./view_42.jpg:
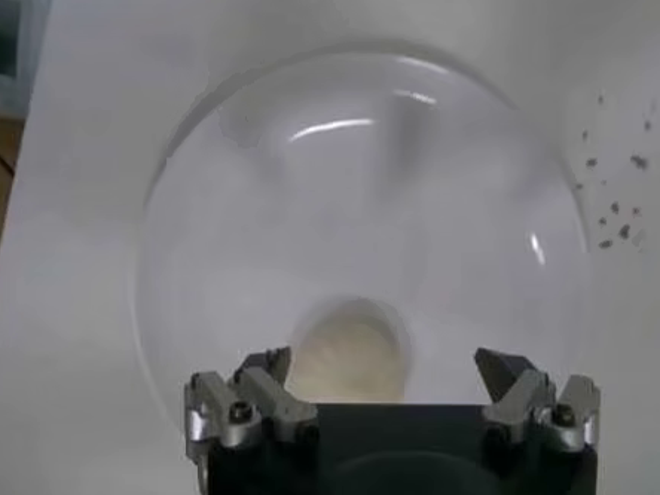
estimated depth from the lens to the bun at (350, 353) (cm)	32.9
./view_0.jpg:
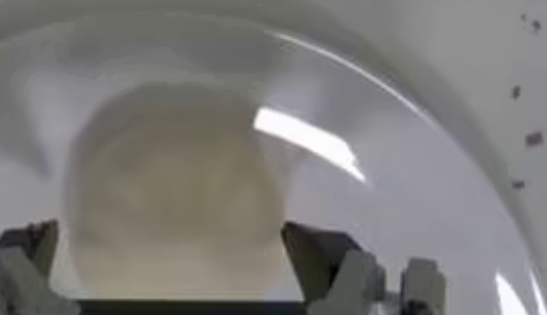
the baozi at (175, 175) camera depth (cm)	24.7
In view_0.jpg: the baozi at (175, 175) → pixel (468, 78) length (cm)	14.1
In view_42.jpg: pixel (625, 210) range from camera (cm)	37.3
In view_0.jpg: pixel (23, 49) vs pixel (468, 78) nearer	pixel (23, 49)
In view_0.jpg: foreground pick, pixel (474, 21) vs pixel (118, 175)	pixel (118, 175)
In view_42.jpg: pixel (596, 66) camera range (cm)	36.8
